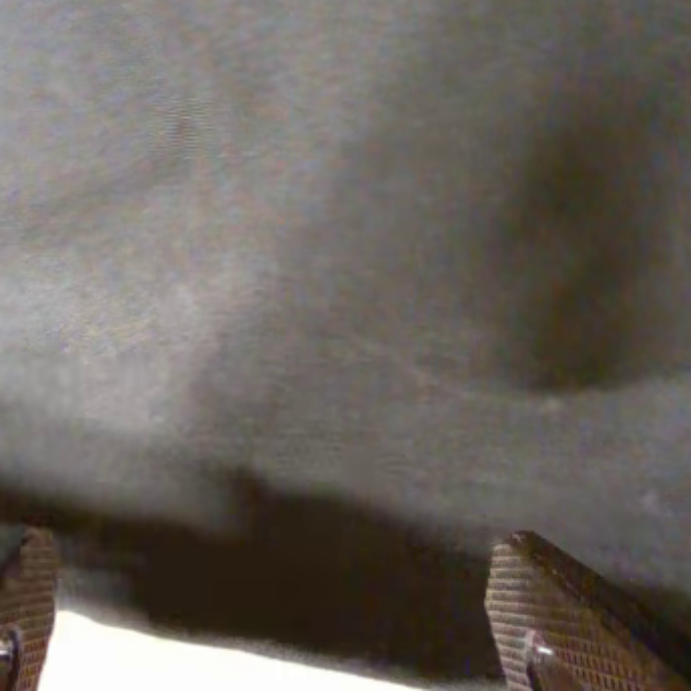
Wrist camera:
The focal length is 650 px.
Is the garment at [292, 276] beyond where the jaws end up after a 7 centimetres advance along their pointing direction?
no
How much should the claw move across and up or down to aim at the garment (cm)? Number only. Use signs: + is right and down.
(0.4, -2.8)
